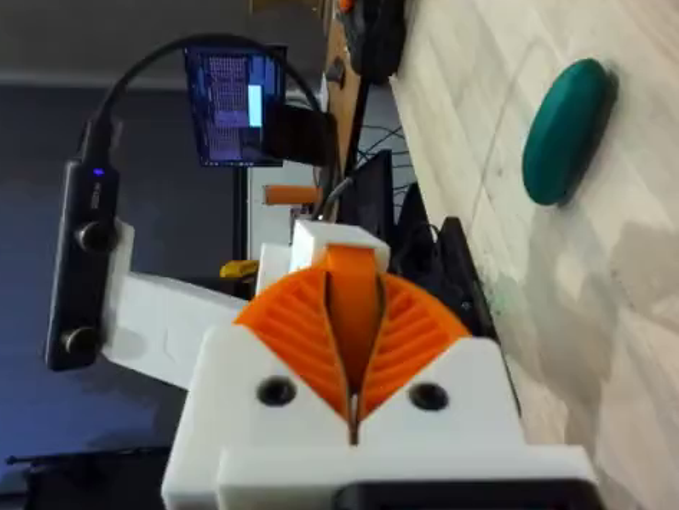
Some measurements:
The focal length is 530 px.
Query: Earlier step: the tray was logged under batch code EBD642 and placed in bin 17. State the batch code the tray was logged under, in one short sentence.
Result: The tray was logged under batch code EBD642.
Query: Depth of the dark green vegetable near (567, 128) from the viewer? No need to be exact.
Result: 0.30 m
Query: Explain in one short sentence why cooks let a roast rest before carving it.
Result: Resting helps the meat keep more of its juices when it is cut.
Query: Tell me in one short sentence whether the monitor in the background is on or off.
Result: The monitor is on.
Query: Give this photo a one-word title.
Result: Robotics
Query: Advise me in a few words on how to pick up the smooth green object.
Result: Grip gently across its narrow middle.
